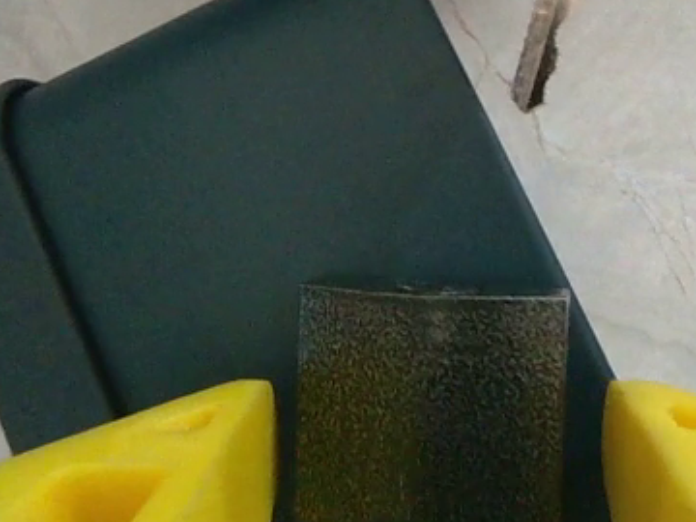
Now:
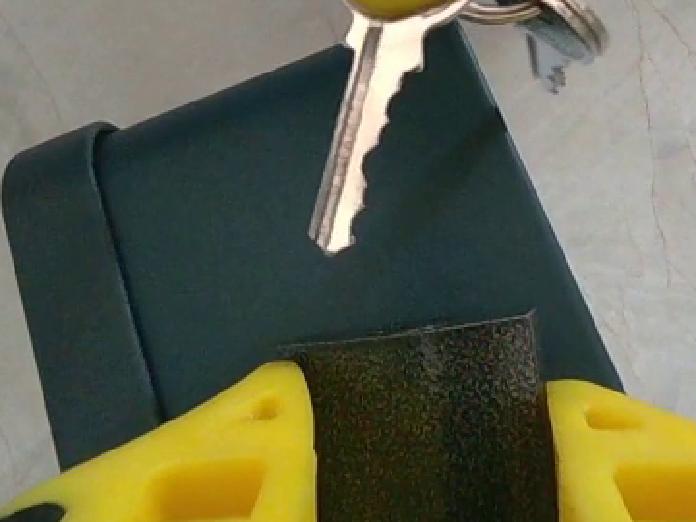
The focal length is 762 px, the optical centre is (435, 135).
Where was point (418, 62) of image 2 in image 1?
moved
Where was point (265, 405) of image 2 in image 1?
on the gripper
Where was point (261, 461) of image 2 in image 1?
on the gripper
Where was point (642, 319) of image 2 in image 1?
out of view
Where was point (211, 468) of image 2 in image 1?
on the gripper
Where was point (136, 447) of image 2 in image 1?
on the gripper
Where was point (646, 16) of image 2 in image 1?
out of view
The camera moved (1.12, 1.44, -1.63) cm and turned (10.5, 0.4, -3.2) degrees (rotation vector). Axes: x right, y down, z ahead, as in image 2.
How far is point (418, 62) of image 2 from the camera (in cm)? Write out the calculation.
In image 1: it moved, so can't triangulate
Estimated depth ≈ 7.9 cm
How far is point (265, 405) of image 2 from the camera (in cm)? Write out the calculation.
In image 1: it moves with the camera, so can't triangulate
Estimated depth ≈ 8.3 cm
